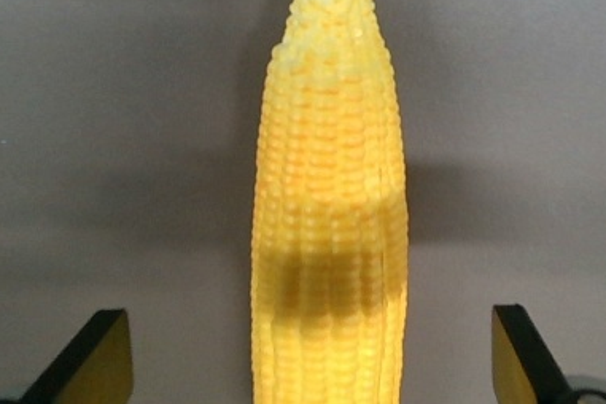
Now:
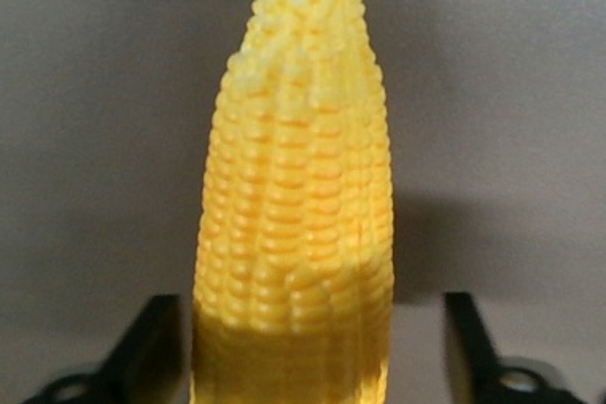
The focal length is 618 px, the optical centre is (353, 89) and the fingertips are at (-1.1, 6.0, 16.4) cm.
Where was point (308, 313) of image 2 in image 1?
[344, 237]
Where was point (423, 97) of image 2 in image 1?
[423, 74]
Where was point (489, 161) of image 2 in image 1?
[479, 124]
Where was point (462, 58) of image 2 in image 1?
[451, 41]
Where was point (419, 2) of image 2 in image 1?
out of view
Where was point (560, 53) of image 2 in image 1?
[529, 33]
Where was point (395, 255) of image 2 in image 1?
[408, 198]
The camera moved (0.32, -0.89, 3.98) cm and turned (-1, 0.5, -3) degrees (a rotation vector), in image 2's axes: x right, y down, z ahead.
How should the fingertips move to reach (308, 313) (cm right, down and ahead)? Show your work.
In image 1: (344, 237)
Lens distortion: small
Without the rotation = (344, 237) rotated by (1, -0.5, 3) degrees = (331, 225)
Parallax in y = 225 - 313 = -88 px
Pixels from centre = 225 - 89 = 136 px
Depth = (focal length × move down - pixels from centre × move ahead) / parallax = (618 × (-0.89) - 136 × 3.98) / (-88) = (-550.02 - 541.28) / (-88) = -1091.3 / (-88) = 12.4 cm
Right of the camera = (x - centre x) × depth / focal length = (308 - 353) × 12.4 / 618 = -0.9 cm
Down from the camera = (y - centre y) × depth / focal length = (313 - 89) × 12.4 / 618 = 4.5 cm
Offset = (right, down, depth) - fingertips = (-0.9, 4.5, 12.4) - (-1.1, 6.0, 16.4) = (0.2, -1.5, -4.0) cm
Is that point where the fingertips would close? no
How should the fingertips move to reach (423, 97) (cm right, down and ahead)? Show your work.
In image 1: (423, 74)
Lens distortion: small
Without the rotation = (423, 74) rotated by (1, -0.5, 3) degrees = (419, 67)
Parallax in y = 67 - 97 = -30 px
Pixels from centre = 67 - 89 = -22 px
Depth = (focal length × move down - pixels from centre × move ahead) / parallax = (618 × (-0.89) - (-22) × 3.98) / (-30) = (-550.02 - (-87.56)) / (-30) = -462.46 / (-30) = 15.4 cm
Right of the camera = (x - centre x) × depth / focal length = (423 - 353) × 15.4 / 618 = 1.7 cm
Down from the camera = (y - centre y) × depth / focal length = (97 - 89) × 15.4 / 618 = 0.2 cm
Offset = (right, down, depth) - fingertips = (1.7, 0.2, 15.4) - (-1.1, 6.0, 16.4) = (2.8, -5.8, -1.0) cm
Is that point where the fingertips would close? no
